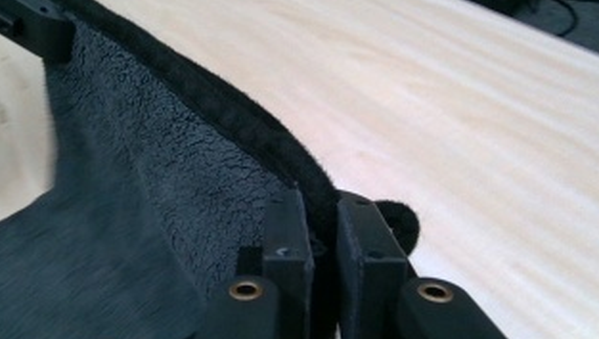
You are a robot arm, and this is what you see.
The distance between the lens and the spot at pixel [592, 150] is 24.3 centimetres.
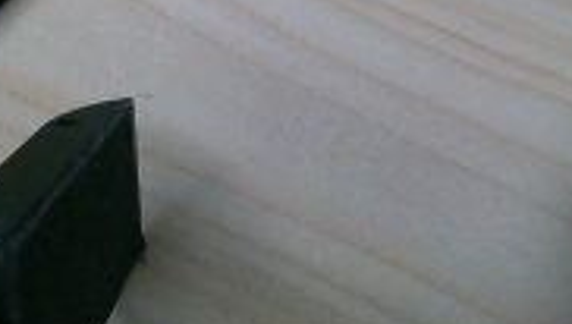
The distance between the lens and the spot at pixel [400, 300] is 10.2 centimetres.
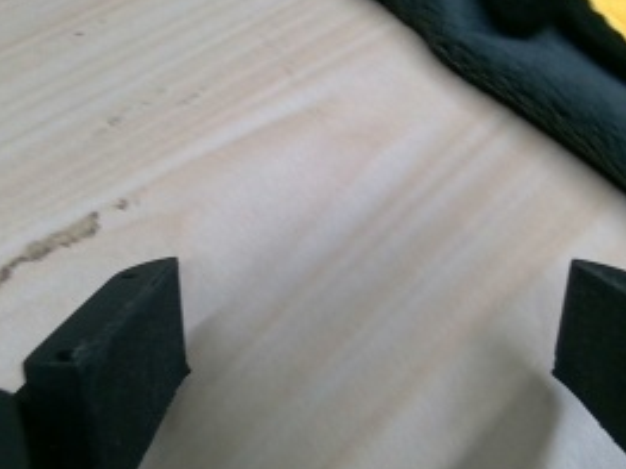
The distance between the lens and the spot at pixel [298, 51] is 14.6 centimetres.
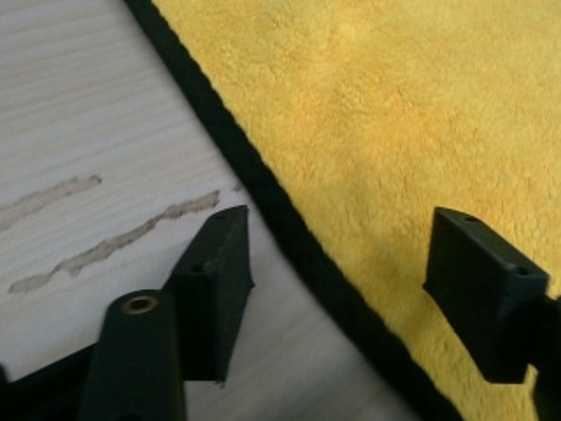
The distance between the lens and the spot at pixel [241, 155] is 13.1 centimetres.
